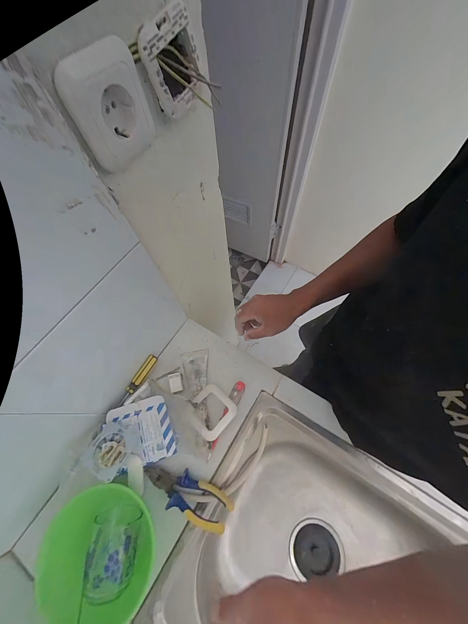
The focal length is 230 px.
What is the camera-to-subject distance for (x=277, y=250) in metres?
1.52

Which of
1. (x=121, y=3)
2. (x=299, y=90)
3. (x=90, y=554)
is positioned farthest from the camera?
(x=299, y=90)

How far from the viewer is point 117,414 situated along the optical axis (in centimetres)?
42.0

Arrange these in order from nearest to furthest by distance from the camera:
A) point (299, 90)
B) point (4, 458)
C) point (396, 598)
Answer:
point (396, 598) < point (4, 458) < point (299, 90)

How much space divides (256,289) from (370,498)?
1.19 meters

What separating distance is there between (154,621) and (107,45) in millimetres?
705

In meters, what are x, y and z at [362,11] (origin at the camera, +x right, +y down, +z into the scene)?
(0.365, -0.854, 0.644)

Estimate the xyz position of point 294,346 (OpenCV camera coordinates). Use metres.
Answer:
(0.229, 0.130, 0.858)

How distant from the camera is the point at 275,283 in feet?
5.07

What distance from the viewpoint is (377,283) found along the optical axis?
0.38m

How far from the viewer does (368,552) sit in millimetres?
451

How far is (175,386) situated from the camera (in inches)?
17.73

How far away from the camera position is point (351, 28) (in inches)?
26.07

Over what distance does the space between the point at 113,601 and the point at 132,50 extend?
0.65 metres

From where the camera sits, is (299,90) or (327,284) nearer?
(327,284)

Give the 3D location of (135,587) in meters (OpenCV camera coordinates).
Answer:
(-0.143, 0.399, 0.328)

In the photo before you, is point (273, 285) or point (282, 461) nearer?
point (282, 461)

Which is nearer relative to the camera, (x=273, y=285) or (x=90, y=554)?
(x=90, y=554)

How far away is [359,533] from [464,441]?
50.4 cm

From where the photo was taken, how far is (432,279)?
34.1 centimetres

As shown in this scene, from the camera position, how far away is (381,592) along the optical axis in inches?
10.15

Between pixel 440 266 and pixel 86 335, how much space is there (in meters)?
0.61

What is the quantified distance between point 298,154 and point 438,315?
0.98 m
